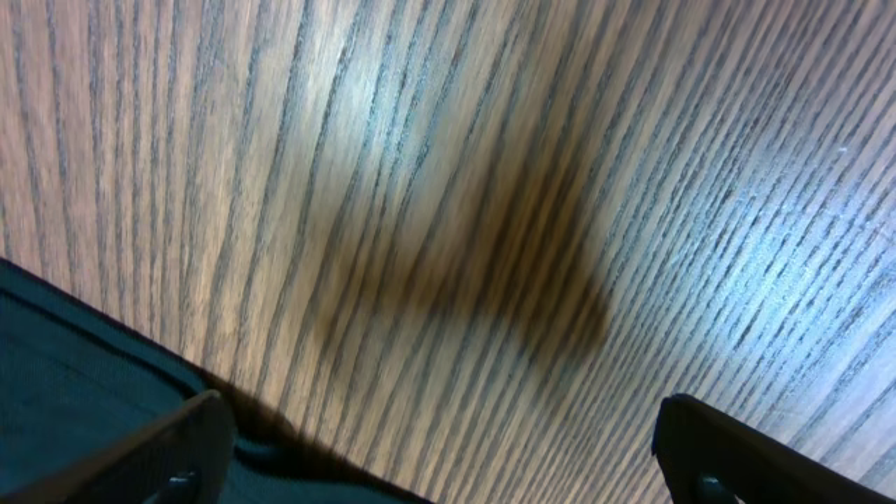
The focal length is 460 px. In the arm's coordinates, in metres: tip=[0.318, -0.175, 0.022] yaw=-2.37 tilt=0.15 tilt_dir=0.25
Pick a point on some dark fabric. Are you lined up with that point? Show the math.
Dark fabric: at (91, 380)
Going straight down, the gripper lands at: (458, 340)
Offset right in the picture ≈ -0.121 m
Offset up in the picture ≈ -0.026 m
Picture right, in the arm's axes = (cos(yaw), sin(yaw)) = (cos(-2.37), sin(-2.37)) = (-0.717, -0.697)
Picture up, in the arm's axes = (-sin(yaw), cos(yaw)) = (0.697, -0.717)
Move = offset right × picture right + offset up × picture up = -0.121 × (-0.717, -0.697) + (-0.026) × (0.697, -0.717) = (0.069, 0.103) m
Goal = tip + move = (0.318, -0.175) + (0.069, 0.103) = (0.387, -0.072) m
Distance to move = √(0.069² + 0.103²) = 0.124 m
Lined up (within 0.02 m)? 0.124 ≥ 0.02, so no
